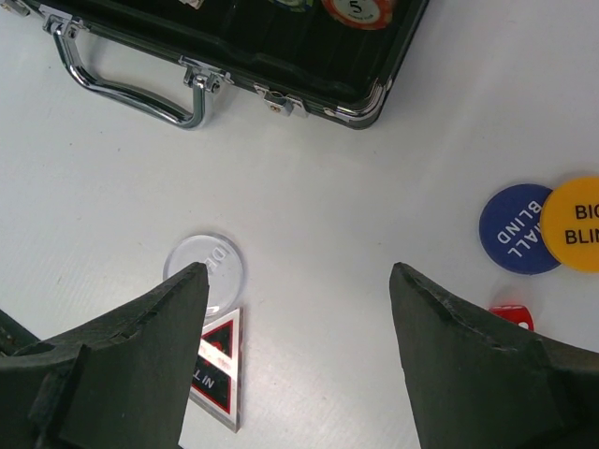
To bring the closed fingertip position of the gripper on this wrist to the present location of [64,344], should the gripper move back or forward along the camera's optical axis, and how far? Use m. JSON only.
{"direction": "back", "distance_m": 0.072}

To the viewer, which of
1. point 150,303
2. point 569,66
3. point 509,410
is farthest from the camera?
point 569,66

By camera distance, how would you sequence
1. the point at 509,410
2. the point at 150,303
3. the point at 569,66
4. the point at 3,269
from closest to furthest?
the point at 509,410, the point at 150,303, the point at 569,66, the point at 3,269

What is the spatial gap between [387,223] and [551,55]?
0.127 meters

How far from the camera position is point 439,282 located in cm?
21.9

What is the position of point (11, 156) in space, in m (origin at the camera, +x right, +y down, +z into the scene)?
(-0.202, -0.048, 0.282)

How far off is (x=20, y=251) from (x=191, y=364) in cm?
21.9

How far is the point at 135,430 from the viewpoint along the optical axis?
8.4cm

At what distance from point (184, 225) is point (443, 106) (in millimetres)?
168

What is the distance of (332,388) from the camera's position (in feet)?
0.741

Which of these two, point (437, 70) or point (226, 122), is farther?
point (226, 122)

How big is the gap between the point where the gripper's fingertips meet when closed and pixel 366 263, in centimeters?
8.7

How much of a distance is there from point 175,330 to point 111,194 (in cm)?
18.5

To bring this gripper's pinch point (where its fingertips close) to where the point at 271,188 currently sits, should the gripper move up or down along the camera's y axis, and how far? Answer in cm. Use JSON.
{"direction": "up", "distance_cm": 3.8}

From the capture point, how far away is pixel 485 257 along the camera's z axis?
215 mm

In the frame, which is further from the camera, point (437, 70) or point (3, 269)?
point (3, 269)

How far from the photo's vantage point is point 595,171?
0.678 ft

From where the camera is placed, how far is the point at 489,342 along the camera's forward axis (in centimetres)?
7.7

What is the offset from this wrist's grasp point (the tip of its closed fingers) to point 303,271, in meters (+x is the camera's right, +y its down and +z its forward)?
(0.002, 0.010, 0.085)

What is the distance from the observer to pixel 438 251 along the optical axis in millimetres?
220

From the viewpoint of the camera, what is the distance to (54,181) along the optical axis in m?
0.274

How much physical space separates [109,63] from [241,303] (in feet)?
0.604

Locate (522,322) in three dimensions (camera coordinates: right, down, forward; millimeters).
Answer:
(109, 48, 194)

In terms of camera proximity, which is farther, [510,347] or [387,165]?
[387,165]

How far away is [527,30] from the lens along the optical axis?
0.718ft

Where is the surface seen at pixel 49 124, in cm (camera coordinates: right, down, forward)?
(-17.3, -6.9, 27.8)
